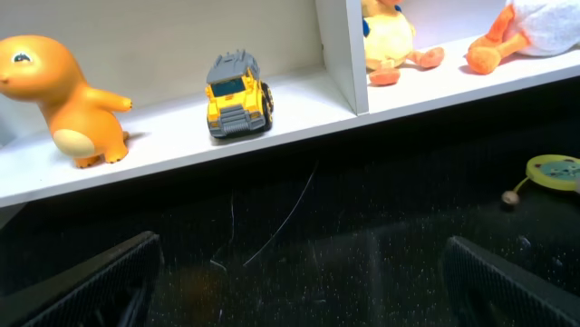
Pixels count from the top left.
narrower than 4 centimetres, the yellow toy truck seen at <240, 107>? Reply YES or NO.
NO

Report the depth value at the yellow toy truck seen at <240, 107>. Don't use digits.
Twenty-eight centimetres

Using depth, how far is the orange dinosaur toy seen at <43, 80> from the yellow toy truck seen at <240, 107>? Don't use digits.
Eighteen centimetres

